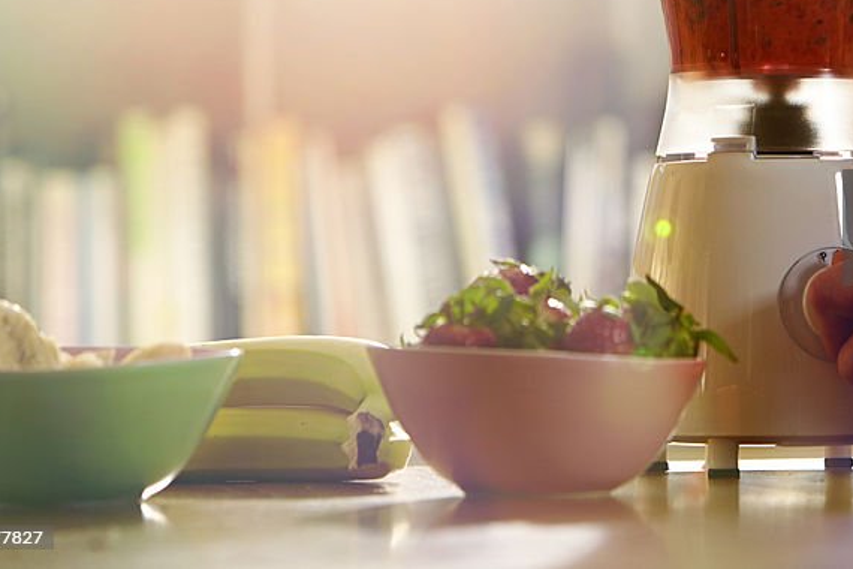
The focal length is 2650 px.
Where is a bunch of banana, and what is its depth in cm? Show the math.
Location: (301, 415)
Edges: (208, 426), (388, 406)
Apparent size = sqrt((388 - 208)^2 + (426 - 406)^2) = 181 px
Real size: about 8.1 cm
Distance = focal length * real size / apparent size = 2650 * 8.1 / 181 = 118.6 cm
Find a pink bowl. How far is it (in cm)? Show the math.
Location: (534, 415)
Edges: (389, 405), (675, 421)
Apparent size = sqrt((675 - 389)^2 + (421 - 405)^2) = 286 px
Real size: about 11.9 cm
Distance = focal length * real size / apparent size = 2650 * 11.9 / 286 = 110.3 cm
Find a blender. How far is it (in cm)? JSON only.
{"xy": [790, 0], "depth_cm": 125.7}
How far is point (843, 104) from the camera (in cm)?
125.0
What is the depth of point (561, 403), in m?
1.093
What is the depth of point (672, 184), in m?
1.254
